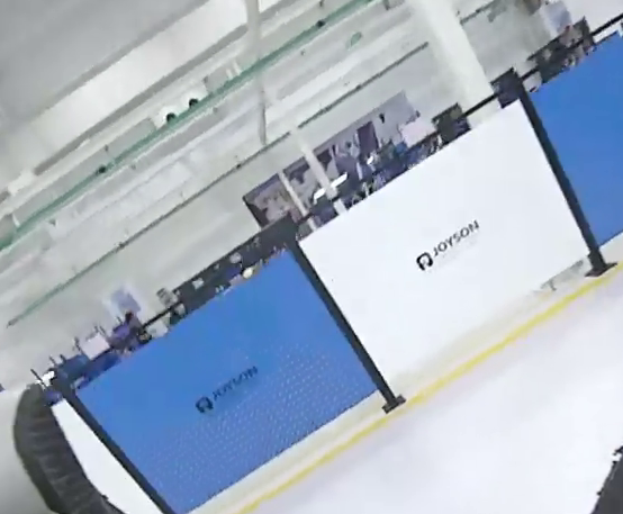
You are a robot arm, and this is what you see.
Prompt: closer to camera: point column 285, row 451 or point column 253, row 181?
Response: Point column 285, row 451.

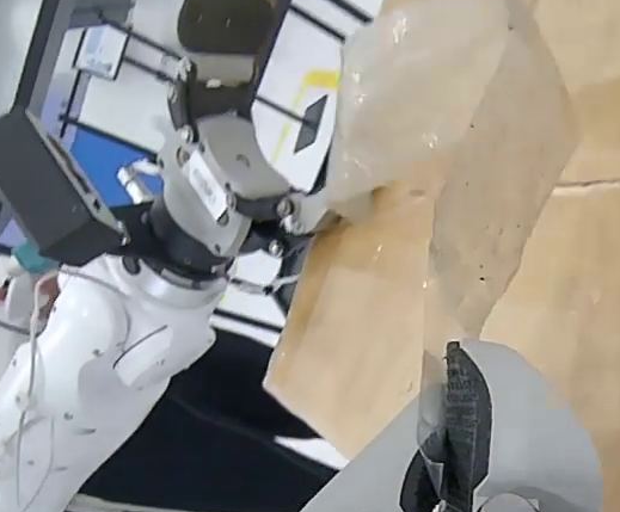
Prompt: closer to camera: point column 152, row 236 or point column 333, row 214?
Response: Point column 333, row 214.

